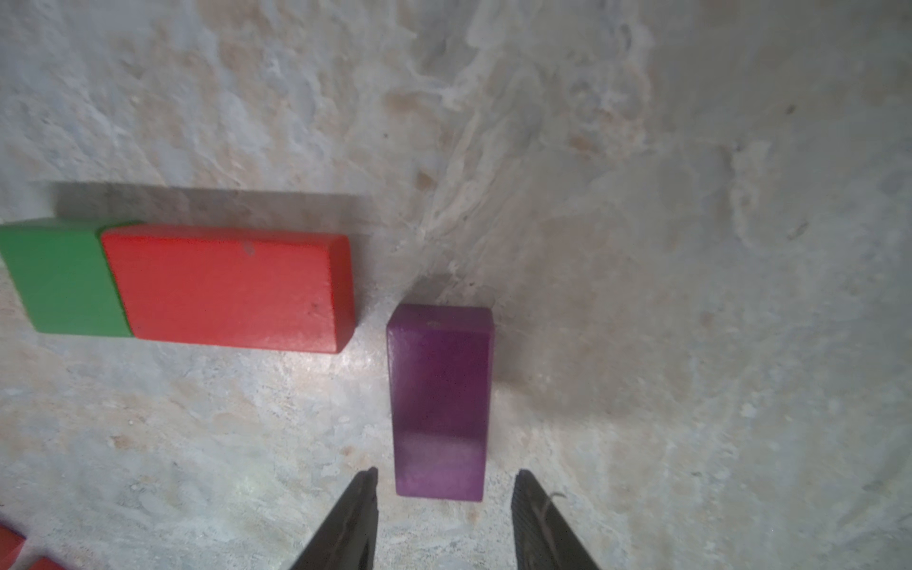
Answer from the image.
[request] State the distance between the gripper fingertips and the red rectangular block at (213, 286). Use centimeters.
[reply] Distance is 8.3 cm.
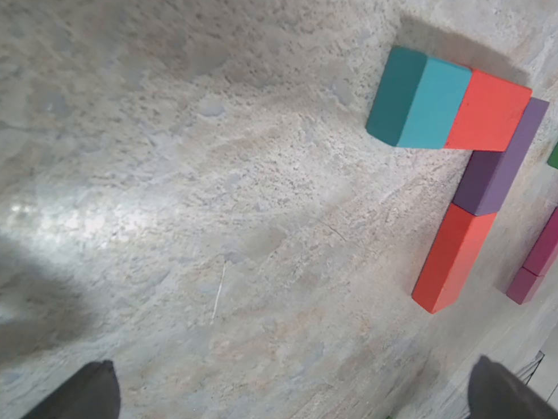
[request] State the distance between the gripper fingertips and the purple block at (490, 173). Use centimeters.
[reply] Distance is 14.0 cm.
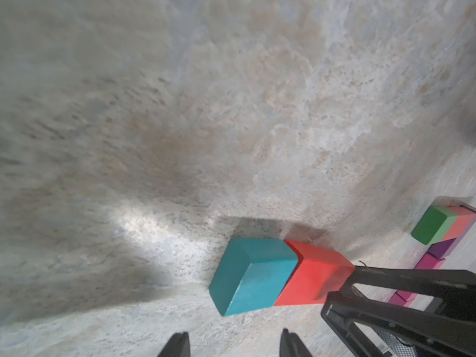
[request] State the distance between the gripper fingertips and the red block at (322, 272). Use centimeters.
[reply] Distance is 5.9 cm.
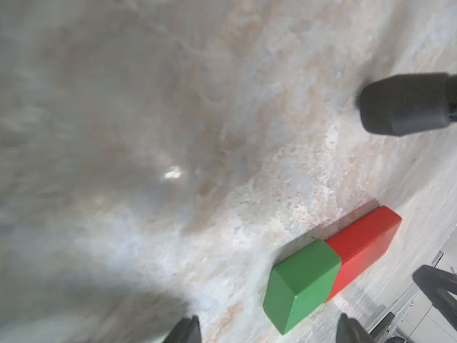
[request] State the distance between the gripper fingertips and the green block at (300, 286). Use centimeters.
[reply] Distance is 2.1 cm.
